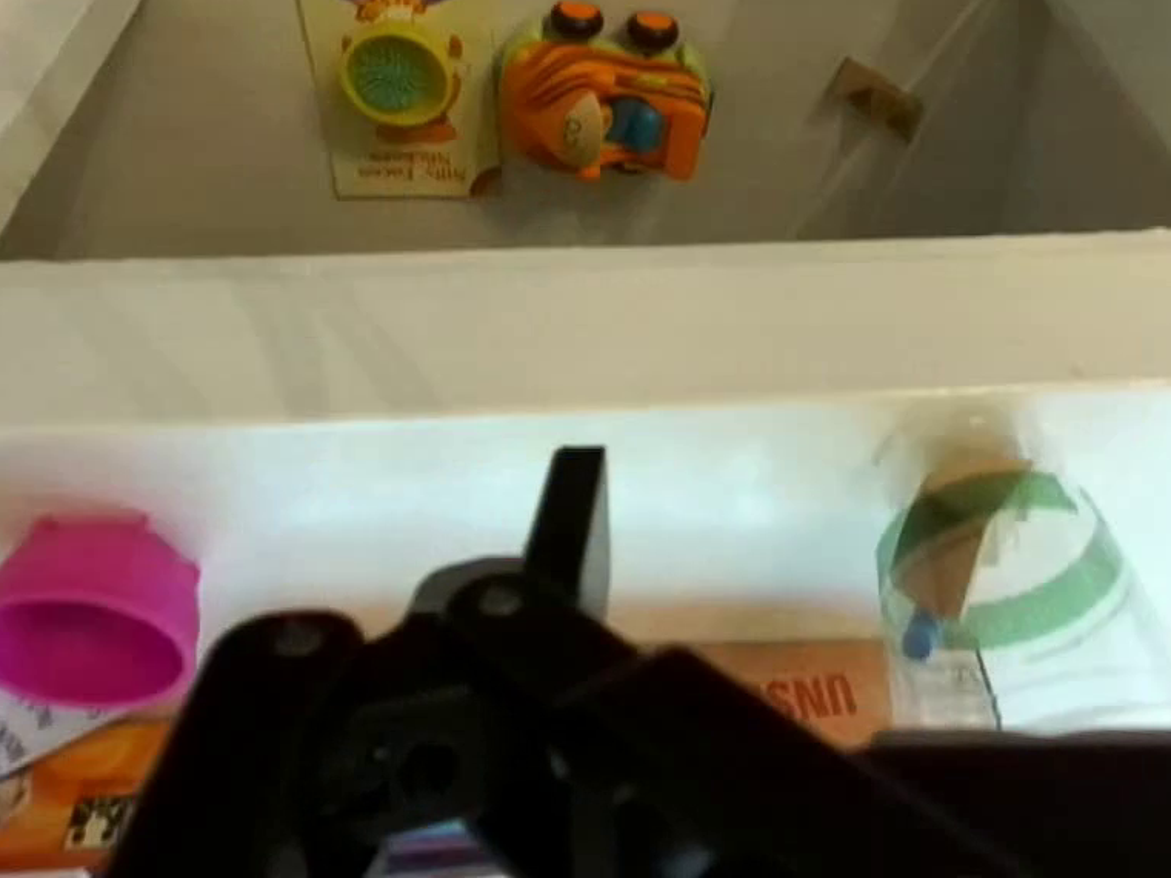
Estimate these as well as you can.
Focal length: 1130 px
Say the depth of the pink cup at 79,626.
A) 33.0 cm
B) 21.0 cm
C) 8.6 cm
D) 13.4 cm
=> A
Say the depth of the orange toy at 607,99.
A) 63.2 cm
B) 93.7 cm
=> A
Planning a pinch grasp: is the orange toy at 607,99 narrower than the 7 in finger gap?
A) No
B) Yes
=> B
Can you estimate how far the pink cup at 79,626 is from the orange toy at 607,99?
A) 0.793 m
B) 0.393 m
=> B
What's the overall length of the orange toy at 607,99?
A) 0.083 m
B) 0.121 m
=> B
